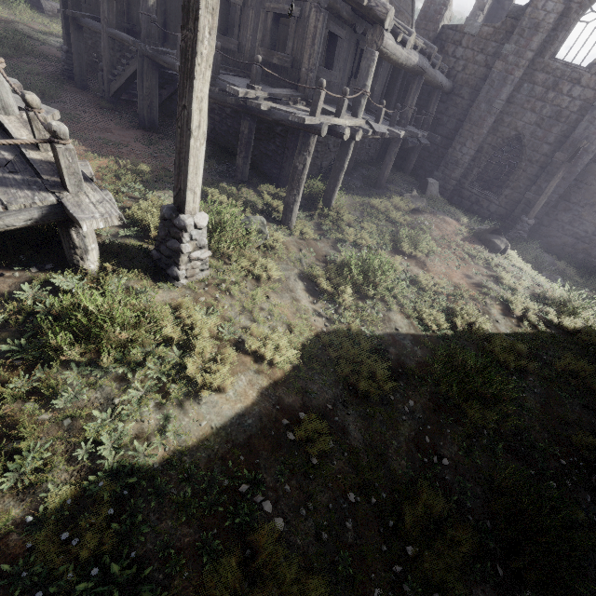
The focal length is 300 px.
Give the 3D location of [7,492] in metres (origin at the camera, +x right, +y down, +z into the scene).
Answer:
(-2.42, 1.62, 2.49)

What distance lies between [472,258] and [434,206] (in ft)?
13.8

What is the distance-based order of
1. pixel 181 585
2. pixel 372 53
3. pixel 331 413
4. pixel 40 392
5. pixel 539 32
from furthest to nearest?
pixel 539 32 → pixel 372 53 → pixel 331 413 → pixel 40 392 → pixel 181 585

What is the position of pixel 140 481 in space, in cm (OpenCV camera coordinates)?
(-152, 178, 288)

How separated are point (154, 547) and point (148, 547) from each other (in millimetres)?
82

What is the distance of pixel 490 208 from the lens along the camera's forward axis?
1703cm

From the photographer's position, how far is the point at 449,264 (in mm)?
9789

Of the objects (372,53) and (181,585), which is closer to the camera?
(181,585)

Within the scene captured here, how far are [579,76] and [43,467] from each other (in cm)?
2175

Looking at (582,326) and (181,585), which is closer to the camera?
(181,585)

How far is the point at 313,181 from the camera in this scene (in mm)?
11516

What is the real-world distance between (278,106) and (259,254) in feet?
14.9

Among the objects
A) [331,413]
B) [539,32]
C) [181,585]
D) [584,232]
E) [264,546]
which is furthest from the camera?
[584,232]

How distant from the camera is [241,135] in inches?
350

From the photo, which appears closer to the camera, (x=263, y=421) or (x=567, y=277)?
(x=263, y=421)

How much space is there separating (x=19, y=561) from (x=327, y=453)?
311cm

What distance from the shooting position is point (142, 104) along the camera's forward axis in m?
10.7

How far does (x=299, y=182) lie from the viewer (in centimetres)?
825

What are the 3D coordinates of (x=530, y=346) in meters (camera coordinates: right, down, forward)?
(5.76, 1.21, 7.39)

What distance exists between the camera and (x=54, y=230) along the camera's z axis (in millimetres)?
4762

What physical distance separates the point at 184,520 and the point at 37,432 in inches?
64.5

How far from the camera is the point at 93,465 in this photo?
9.46 feet

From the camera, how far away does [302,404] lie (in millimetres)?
4504
